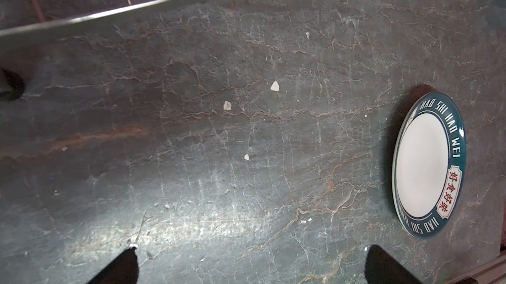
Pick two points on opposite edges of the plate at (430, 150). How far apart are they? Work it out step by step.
Actual span ~ 17.8 cm
Edge pixels: (420, 237), (438, 92)
Span in pixels = sqrt((438 - 420)**2 + (237 - 92)**2) = 146 px
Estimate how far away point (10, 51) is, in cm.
12.5
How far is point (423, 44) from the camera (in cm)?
31.2
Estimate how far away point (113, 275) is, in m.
0.079
